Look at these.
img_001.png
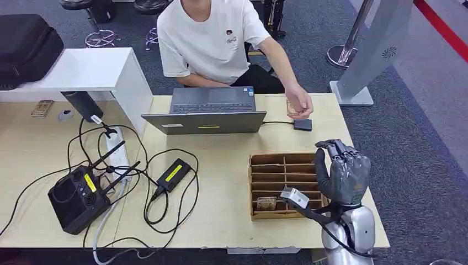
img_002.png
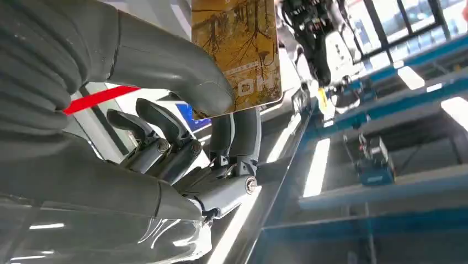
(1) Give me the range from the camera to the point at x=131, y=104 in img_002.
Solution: In camera coordinates, the point at x=131, y=104 in img_002 has a depth of 10.8 feet.
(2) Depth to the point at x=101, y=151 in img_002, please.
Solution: The point at x=101, y=151 in img_002 is at a depth of 12.4 feet.
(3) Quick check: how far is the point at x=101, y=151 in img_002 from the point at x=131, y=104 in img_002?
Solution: The distance of the point at x=101, y=151 in img_002 from the point at x=131, y=104 in img_002 is about 3.6 feet.
